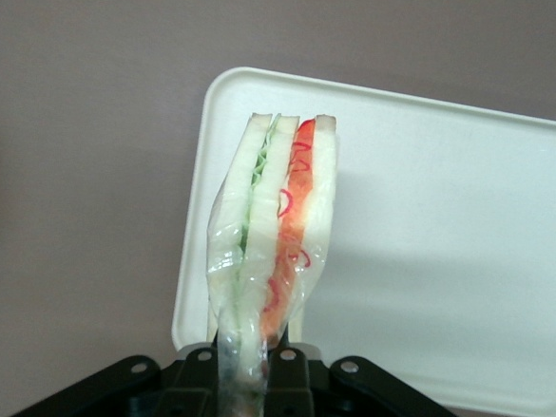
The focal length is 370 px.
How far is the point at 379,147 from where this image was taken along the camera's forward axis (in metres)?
0.326

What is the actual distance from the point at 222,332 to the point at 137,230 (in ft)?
0.781

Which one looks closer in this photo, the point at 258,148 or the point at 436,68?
the point at 258,148

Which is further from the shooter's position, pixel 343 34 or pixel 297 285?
pixel 343 34

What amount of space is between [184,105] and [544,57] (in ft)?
1.047

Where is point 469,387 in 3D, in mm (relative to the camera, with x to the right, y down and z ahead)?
(181, 170, 344)

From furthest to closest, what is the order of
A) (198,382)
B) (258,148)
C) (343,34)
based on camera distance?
(343,34), (258,148), (198,382)

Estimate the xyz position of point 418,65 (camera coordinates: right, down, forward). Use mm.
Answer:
(124, -126, 321)

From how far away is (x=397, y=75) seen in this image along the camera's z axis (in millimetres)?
322

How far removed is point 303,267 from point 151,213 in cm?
23.5

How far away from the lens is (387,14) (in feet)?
1.043

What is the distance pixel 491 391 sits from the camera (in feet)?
1.128

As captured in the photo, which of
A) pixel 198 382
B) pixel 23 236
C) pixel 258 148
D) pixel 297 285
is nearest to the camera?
pixel 198 382

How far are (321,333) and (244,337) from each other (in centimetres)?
23.4

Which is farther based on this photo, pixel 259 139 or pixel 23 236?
pixel 23 236

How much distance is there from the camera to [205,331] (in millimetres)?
343

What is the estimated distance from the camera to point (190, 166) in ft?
1.092

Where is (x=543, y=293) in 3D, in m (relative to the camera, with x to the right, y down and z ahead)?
(0.246, 0.079, 0.335)

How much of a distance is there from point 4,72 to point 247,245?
0.328m

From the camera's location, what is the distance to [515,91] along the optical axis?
321 mm

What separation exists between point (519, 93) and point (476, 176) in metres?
0.081

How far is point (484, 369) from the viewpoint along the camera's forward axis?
342mm

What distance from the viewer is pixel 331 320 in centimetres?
34.0
